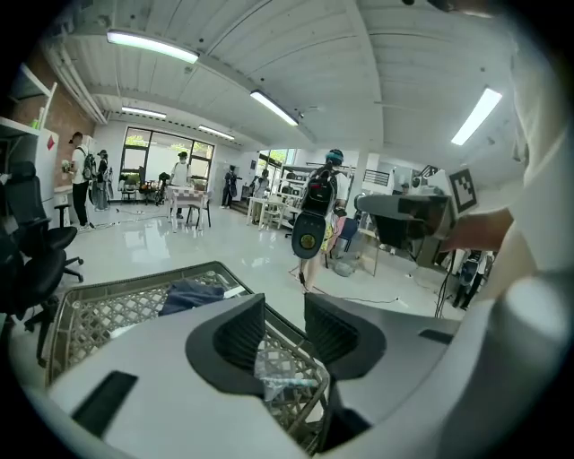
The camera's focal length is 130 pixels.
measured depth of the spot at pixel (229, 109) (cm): 257.3
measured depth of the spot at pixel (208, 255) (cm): 180.1
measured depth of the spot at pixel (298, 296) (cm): 145.5
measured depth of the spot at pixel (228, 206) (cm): 511.8
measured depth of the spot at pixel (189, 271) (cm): 44.8
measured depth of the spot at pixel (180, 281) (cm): 36.6
